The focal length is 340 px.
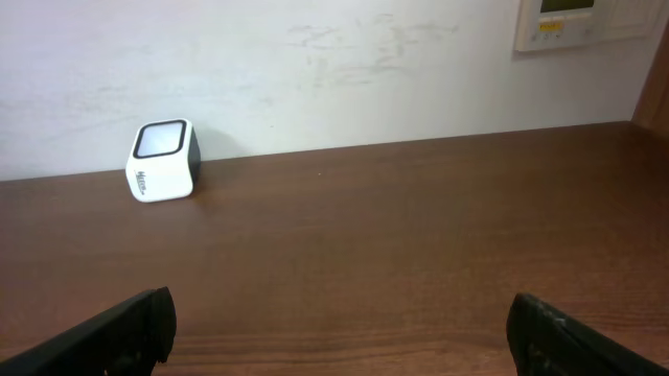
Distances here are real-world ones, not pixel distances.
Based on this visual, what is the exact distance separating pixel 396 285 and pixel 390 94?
0.37 m

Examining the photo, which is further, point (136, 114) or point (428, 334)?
point (136, 114)

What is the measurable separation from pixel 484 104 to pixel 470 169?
0.16 meters

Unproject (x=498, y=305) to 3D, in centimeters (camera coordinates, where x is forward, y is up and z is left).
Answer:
(29.5, -10.4, -14.6)

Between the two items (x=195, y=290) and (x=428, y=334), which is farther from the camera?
(x=195, y=290)

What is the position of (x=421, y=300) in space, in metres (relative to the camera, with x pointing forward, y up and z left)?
(0.308, -0.103, -0.082)

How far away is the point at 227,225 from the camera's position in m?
0.44

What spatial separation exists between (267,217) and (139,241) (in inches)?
6.39

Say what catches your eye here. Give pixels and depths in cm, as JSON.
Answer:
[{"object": "wall panel", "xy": [585, 22], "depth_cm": 52.4}]

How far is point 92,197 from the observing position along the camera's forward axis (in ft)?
1.79

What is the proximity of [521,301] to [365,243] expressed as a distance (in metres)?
0.30

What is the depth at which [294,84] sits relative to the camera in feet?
1.88

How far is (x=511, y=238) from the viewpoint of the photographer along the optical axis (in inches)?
14.56

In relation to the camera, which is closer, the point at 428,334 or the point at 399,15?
the point at 428,334

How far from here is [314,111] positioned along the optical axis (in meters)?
0.60

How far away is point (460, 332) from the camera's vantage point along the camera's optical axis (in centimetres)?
27.5

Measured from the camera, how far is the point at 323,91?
0.58 meters

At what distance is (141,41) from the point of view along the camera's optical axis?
53.2 centimetres
